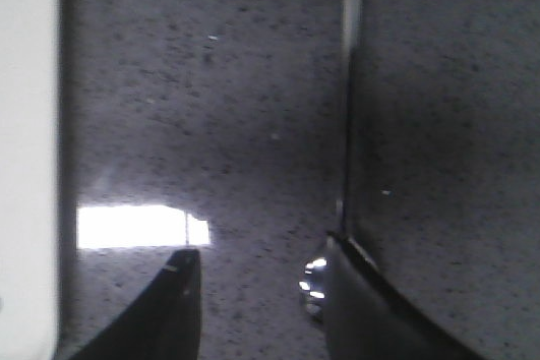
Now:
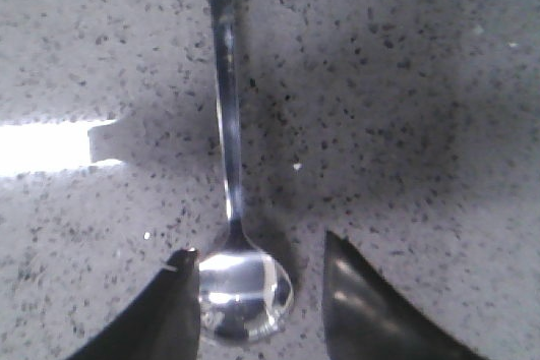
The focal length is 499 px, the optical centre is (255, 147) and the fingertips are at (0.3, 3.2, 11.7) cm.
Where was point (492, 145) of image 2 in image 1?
[527, 184]
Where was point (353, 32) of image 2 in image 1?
[431, 102]
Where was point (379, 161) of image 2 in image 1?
[446, 192]
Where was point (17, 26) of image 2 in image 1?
[210, 87]
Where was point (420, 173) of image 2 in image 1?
[475, 202]
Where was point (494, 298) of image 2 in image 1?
[529, 304]
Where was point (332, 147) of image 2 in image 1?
[411, 180]
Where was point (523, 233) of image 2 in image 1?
out of view
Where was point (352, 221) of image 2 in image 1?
[424, 236]
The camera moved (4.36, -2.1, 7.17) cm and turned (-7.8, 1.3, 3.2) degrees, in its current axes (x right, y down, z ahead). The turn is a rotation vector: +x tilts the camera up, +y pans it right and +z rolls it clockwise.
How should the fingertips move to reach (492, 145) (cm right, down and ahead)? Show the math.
In image 1: (527, 184)
Lens distortion: small
Without the rotation = (527, 184) rotated by (7.8, -1.3, -3.2) degrees = (513, 101)
Disparity in y = 101 - 145 = -44 px
Pixels from centre = 101 - 147 = -46 px
Depth = (focal length * move down - pixels from centre * move ahead) / disparity = (499 * (-2.1) - (-46) * 7.17) / (-44) = (-1047.9 - (-329.82)) / (-44) = -718.08 / (-44) = 16.3 cm
Right of the camera = (x - centre x) * depth / focal length = (492 - 255) * 16.3 / 499 = 7.7 cm
Down from the camera = (y - centre y) * depth / focal length = (145 - 147) * 16.3 / 499 = -0.1 cm
Offset = (right, down, depth) - fingertips = (7.7, -0.1, 16.3) - (0.3, 3.2, 11.7) = (7.4, -3.3, 4.6) cm
Between the fingers? no
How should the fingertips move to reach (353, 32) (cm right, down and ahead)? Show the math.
In image 1: (431, 102)
Lens distortion: small
Without the rotation = (431, 102) rotated by (7.8, -1.3, -3.2) degrees = (418, 23)
Disparity in x = 418 - 353 = 65 px
Pixels from centre = 418 - 255 = 163 px
Depth = (focal length * move right - pixels from centre * move ahead) / disparity = (499 * 4.36 - 163 * 7.17) / 65 = (2175.64 - 1168.71) / 65 = 1006.93 / 65 = 15.5 cm
Right of the camera = (x - centre x) * depth / focal length = (353 - 255) * 15.5 / 499 = 3.0 cm
Down from the camera = (y - centre y) * depth / focal length = (32 - 147) * 15.5 / 499 = -3.6 cm
Offset = (right, down, depth) - fingertips = (3.0, -3.6, 15.5) - (0.3, 3.2, 11.7) = (2.7, -6.8, 3.8) cm
Between the fingers? no
